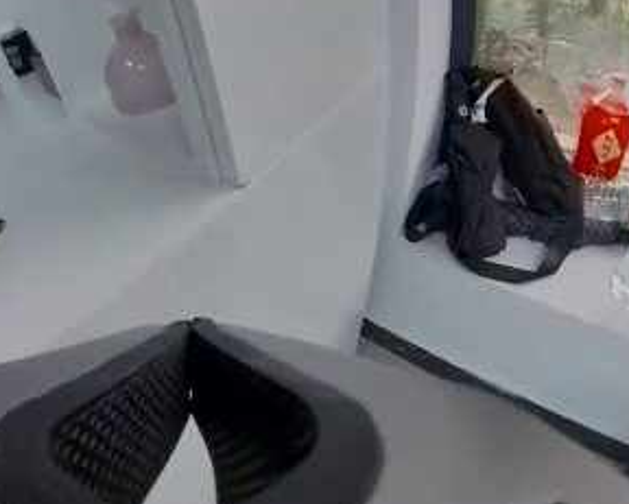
1. how far apart the spot at (188, 22) and the spot at (359, 142)
Report lengths in centimeters.
22.3 cm
2. In this picture, how far from the camera is the spot at (488, 77)? Report lengths in centimeters.
54.2 cm
3. Using depth, how far is the spot at (488, 77) from the spot at (121, 310)? Report lengths in centimeters.
65.7 cm
4. How far does the spot at (88, 223) sit from the spot at (14, 38)? Report lengths in centimeters.
80.1 cm
